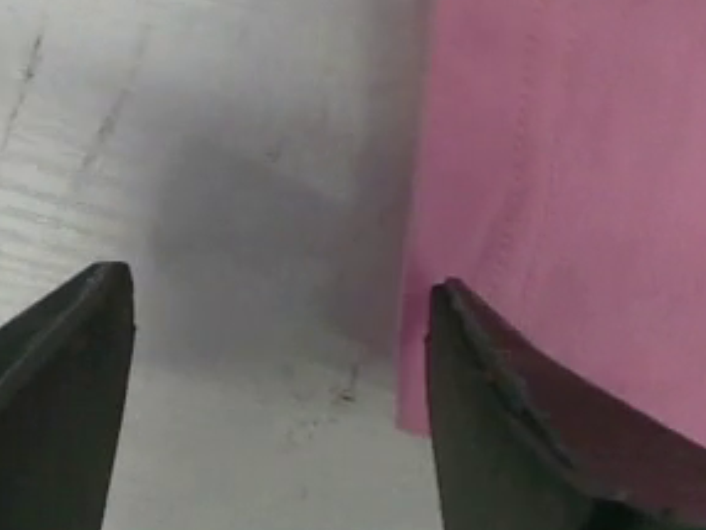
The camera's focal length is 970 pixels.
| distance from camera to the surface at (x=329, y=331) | 17 cm |
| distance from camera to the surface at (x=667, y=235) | 16 cm |
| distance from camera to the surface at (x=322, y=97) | 15 cm |
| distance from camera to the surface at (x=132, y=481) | 18 cm |
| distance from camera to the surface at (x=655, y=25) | 15 cm |
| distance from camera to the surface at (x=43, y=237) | 16 cm |
